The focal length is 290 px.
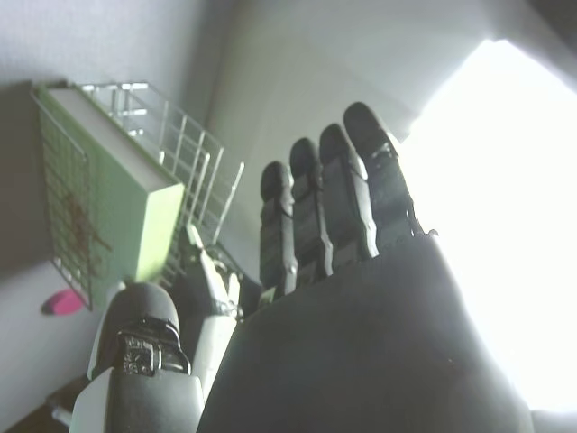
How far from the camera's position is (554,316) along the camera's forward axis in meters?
0.410

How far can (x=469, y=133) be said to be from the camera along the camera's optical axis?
0.344 m

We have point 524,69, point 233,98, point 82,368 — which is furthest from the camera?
point 82,368

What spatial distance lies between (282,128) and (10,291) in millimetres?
389

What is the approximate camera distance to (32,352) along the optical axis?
0.428m

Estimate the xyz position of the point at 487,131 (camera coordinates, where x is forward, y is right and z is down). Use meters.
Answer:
(0.337, 0.211, -0.108)

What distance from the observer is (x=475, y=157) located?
0.352 meters

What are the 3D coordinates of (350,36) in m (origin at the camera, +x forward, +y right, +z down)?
(0.343, 0.053, -0.221)

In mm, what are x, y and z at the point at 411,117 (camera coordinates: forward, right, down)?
(358, 130, -131)

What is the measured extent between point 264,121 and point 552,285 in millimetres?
457

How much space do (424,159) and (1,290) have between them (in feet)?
1.714

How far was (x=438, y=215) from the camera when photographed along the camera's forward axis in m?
0.394

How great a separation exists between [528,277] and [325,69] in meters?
0.386

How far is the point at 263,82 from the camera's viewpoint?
399mm

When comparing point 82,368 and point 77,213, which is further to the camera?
point 82,368

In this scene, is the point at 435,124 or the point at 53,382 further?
the point at 53,382

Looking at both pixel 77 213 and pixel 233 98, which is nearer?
pixel 77 213

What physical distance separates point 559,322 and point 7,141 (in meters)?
0.679

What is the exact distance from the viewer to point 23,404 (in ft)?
1.631

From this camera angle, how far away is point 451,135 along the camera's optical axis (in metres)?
0.351

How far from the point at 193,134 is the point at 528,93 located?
0.414 meters

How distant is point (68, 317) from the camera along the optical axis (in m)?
0.449

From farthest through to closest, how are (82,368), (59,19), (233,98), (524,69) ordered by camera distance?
(82,368) → (233,98) → (524,69) → (59,19)
